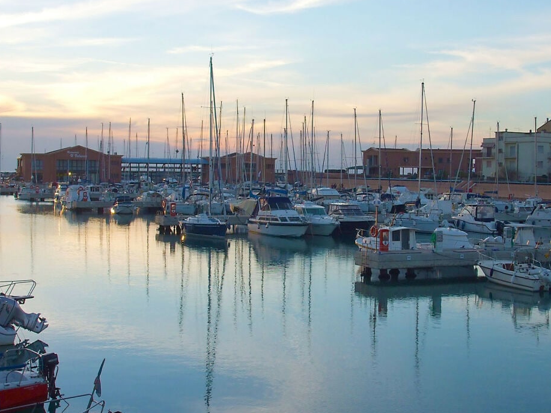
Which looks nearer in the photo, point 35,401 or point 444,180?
point 35,401

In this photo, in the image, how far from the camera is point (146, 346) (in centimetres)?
1737

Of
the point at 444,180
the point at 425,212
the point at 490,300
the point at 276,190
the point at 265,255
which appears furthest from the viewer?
the point at 444,180

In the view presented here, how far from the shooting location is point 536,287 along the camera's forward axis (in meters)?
25.4

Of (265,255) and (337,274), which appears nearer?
(337,274)

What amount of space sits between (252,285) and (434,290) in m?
7.25

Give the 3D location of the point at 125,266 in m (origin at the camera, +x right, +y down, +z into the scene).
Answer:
(-7.01, 2.83, 30.54)

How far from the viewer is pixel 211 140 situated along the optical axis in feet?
147

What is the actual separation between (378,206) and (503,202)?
1103 centimetres

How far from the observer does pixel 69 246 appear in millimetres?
37272

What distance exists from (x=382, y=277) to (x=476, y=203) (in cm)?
2818

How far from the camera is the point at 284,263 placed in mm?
32901

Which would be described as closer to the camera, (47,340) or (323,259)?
(47,340)

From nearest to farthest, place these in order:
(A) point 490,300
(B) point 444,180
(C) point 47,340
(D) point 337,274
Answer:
1. (C) point 47,340
2. (A) point 490,300
3. (D) point 337,274
4. (B) point 444,180

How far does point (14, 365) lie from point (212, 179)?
3159 cm

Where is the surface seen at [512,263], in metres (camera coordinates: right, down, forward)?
(9.56, 2.32, 26.88)

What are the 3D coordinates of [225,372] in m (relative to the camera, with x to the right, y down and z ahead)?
(-1.18, 3.90, 15.35)

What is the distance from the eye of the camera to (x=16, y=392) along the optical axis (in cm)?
1201

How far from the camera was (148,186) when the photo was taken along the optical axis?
78.6 meters

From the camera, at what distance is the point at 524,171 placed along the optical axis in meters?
75.5

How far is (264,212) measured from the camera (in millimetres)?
43282

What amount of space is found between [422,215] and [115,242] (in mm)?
20750

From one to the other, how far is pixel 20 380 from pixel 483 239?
2667 centimetres
